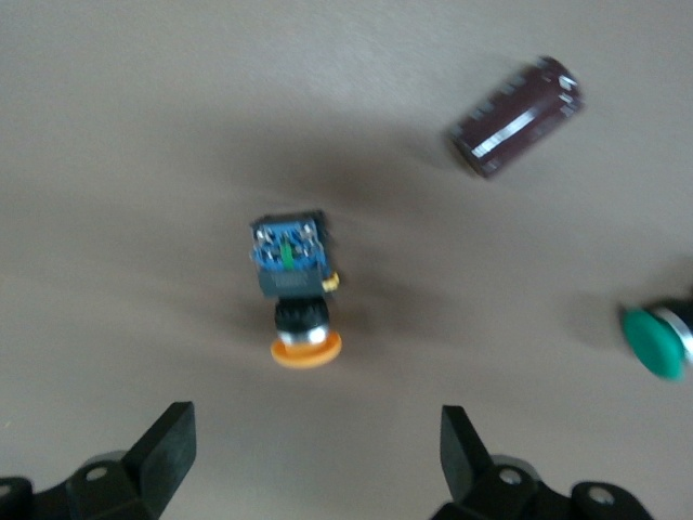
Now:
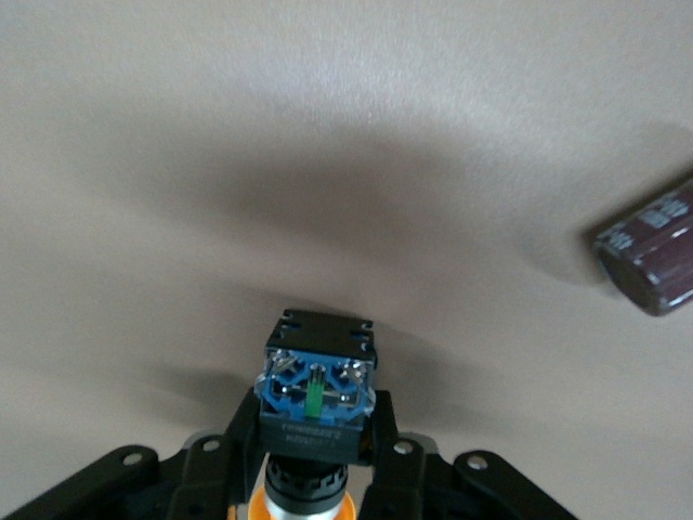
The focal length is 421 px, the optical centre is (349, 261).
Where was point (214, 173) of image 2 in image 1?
[206, 114]
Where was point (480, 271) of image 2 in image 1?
[383, 165]
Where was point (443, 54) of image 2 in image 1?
[340, 22]
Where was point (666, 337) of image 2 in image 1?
[513, 202]
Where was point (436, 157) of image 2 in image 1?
[345, 90]
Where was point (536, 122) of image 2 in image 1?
[405, 61]
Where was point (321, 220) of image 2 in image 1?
[276, 139]
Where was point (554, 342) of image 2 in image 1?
[439, 212]
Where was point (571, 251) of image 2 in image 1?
[440, 146]
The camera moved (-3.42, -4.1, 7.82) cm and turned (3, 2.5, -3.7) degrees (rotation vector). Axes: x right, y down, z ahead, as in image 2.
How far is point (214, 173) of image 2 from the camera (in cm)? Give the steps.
Match in image 1: (206, 114)
Lens distortion: small
With the camera's turn undone = (206, 114) rotated by (-3, -2.5, 3.7) degrees = (197, 127)
Disparity in y = 127 - 173 = -46 px
Pixels from centre = 127 - 261 = -134 px
Depth = (focal length · move down - pixels from centre · move ahead) / disparity = (421 · (-4.1) - (-134) · 7.82) / (-46) = (-1726.1 - (-1047.88)) / (-46) = -678.22 / (-46) = 14.7 cm
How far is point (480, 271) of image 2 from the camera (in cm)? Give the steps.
Match in image 1: (383, 165)
Lens distortion: small
With the camera's turn undone = (383, 165) rotated by (-3, -2.5, 3.7) degrees = (370, 190)
Disparity in x = 370 - 480 = -110 px
Pixels from centre = 370 - 349 = 21 px
Depth = (focal length · move right - pixels from centre · move ahead) / disparity = (421 · (-3.42) - 21 · 7.82) / (-110) = (-1439.82 - 164.22) / (-110) = -1604.04 / (-110) = 14.6 cm
